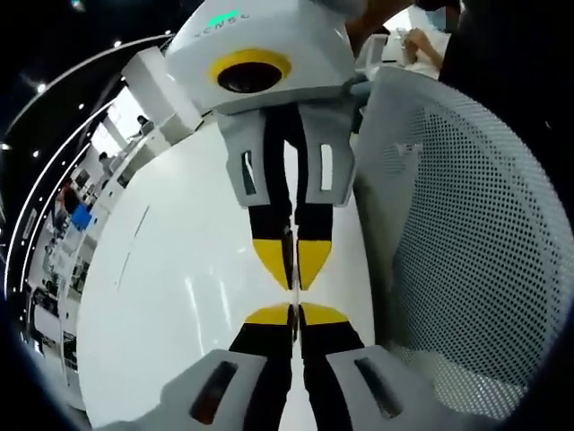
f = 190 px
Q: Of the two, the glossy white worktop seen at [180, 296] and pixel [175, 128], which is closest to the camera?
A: glossy white worktop seen at [180, 296]
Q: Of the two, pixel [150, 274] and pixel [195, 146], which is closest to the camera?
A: pixel [150, 274]
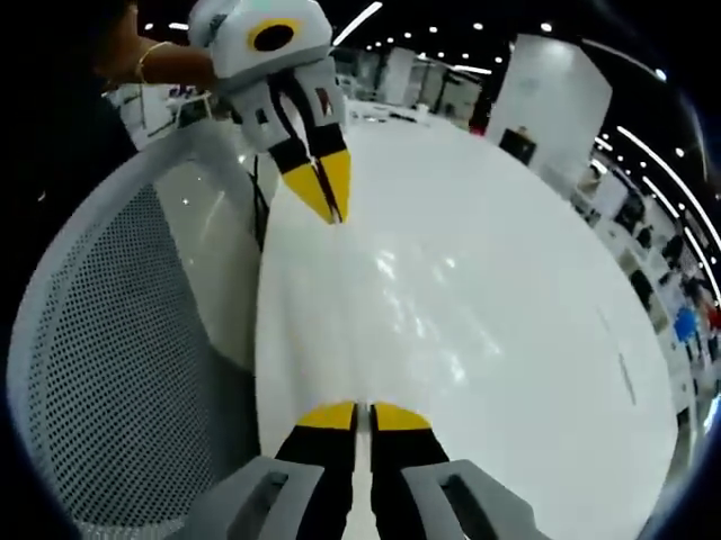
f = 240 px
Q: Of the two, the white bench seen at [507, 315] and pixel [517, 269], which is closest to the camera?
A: white bench seen at [507, 315]
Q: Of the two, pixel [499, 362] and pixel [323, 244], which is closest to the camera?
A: pixel [499, 362]
